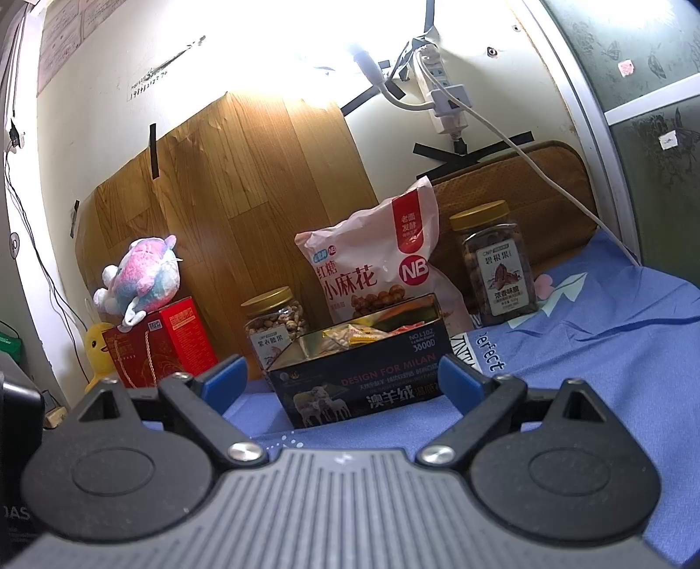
[request] How far is point 231,302 from where the picture was taken?
[reply] I'd estimate 0.617 m.
[request] How far off is the wooden board located at 244,184 from whoever took this picture?
[reply] 0.560 m or so.
[request] Farther one, point 262,146 or the power strip located at 437,97?
[reply] Point 262,146, I'd say.
[request] Find the distance between point 99,129 and the camera.
[reply] Point 99,129 sits about 0.600 m away.
